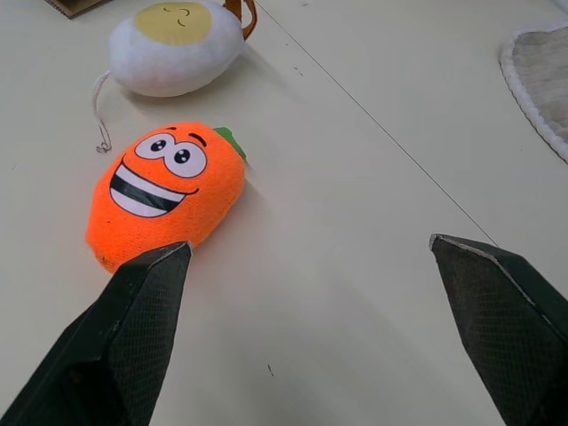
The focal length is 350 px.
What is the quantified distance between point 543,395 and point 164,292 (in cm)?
7.7

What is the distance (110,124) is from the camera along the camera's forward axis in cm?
23.8

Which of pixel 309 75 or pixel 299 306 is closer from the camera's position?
pixel 299 306

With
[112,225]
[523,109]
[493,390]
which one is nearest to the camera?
[493,390]

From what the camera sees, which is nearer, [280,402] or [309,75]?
[280,402]

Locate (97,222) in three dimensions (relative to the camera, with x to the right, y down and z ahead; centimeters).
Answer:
(-8.8, 0.5, 16.8)

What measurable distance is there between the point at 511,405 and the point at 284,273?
5.83 inches

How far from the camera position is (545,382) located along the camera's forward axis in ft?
0.20

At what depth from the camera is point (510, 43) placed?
1.166ft

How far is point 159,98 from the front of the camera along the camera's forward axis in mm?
252

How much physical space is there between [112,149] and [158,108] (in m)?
0.04

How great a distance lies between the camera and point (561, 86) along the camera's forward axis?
347 mm

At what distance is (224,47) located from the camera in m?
0.24

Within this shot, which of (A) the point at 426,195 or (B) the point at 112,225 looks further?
(A) the point at 426,195

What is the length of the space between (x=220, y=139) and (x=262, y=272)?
80mm

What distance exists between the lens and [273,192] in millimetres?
235

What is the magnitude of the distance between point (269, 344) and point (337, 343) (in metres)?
0.04

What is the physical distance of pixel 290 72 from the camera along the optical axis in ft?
0.96

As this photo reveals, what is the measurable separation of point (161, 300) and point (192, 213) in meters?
0.10

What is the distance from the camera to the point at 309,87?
29.0cm

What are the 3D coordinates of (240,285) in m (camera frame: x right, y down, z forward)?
(-0.021, 0.041, 0.198)

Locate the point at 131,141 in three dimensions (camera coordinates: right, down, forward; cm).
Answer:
(-9.9, -4.8, 23.6)

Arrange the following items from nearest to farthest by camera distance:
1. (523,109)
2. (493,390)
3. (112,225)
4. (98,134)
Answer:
(493,390)
(112,225)
(98,134)
(523,109)
